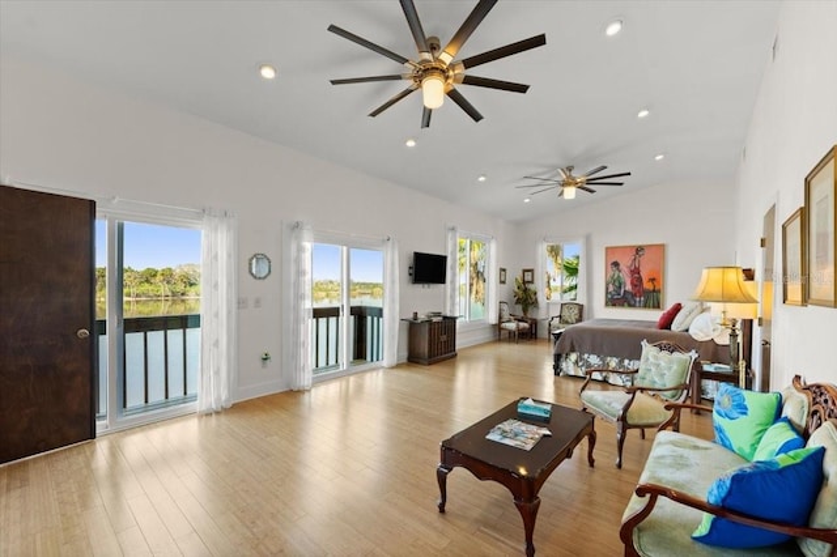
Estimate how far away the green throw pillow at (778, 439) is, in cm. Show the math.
Opposite edges: (752, 459), (805, 441)
Actual span ~ 24.6 cm
Span in the image = sqrt((805 - 752)**2 + (459 - 441)**2) = 56 px
Focal length ~ 360 px
Depth = focal length * actual span / span in the image = 360 * 24.6 / 56 = 158.1 cm
